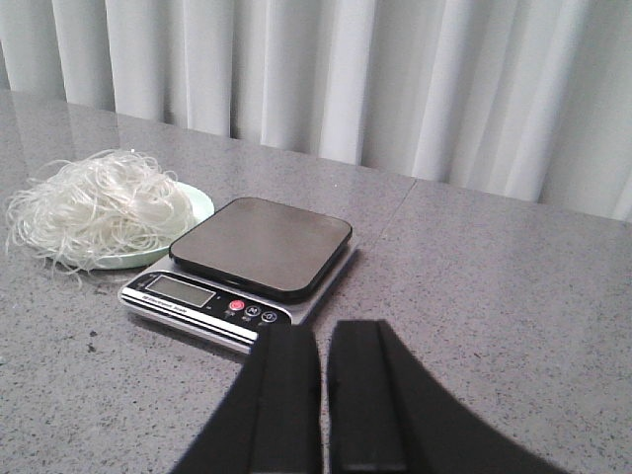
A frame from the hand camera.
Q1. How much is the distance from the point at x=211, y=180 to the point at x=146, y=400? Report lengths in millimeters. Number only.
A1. 392

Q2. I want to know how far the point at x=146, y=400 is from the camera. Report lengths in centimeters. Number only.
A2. 33.2

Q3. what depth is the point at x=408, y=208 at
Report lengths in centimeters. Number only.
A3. 63.4

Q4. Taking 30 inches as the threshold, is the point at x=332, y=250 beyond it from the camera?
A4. no

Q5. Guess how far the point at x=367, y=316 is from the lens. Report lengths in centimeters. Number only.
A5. 42.6

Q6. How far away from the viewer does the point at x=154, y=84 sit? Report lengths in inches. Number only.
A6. 35.0

